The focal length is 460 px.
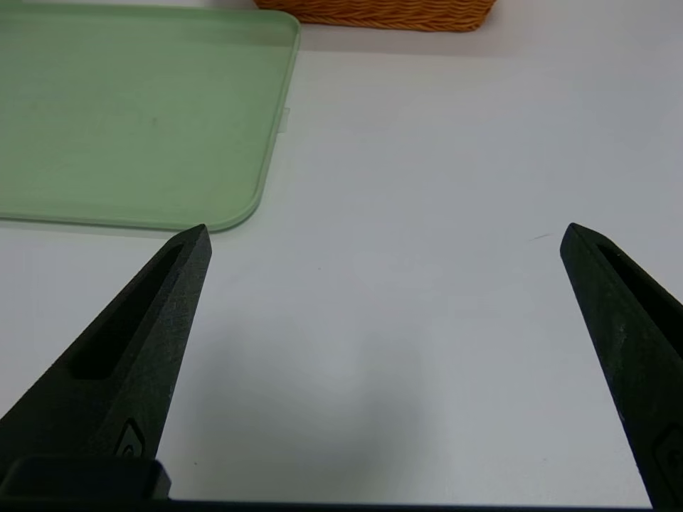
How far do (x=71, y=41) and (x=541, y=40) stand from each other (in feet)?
1.507

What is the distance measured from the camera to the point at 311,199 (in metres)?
0.342

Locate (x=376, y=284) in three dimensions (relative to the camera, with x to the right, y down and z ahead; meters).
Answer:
(0.023, 0.019, 0.301)

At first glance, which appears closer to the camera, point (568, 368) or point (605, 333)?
point (605, 333)

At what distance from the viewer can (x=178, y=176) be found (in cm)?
35.4

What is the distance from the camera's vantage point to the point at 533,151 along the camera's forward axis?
36.5 cm

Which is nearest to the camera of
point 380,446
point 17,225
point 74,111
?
point 380,446

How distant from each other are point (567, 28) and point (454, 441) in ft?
1.385

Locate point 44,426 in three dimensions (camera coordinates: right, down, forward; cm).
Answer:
(-4.1, 2.4, 6.4)

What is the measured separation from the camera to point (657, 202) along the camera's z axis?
0.334 m

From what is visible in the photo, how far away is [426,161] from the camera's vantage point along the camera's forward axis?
1.183ft

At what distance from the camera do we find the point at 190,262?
10.4cm

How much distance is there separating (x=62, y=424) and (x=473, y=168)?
13.27 inches

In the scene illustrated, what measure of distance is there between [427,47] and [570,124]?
15.4 centimetres

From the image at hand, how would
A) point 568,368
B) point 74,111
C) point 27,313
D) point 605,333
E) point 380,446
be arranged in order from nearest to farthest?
point 605,333, point 380,446, point 568,368, point 27,313, point 74,111

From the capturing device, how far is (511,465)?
24.0 cm

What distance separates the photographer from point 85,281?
30.6 centimetres

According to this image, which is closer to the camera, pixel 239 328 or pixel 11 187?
pixel 239 328

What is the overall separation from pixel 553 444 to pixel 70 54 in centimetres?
51.4

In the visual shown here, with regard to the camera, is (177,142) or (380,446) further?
(177,142)

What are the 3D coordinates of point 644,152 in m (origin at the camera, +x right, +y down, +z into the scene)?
(0.241, -0.082, 0.363)

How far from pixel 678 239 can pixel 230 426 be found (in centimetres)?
32.0

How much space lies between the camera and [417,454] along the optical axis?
0.244 metres
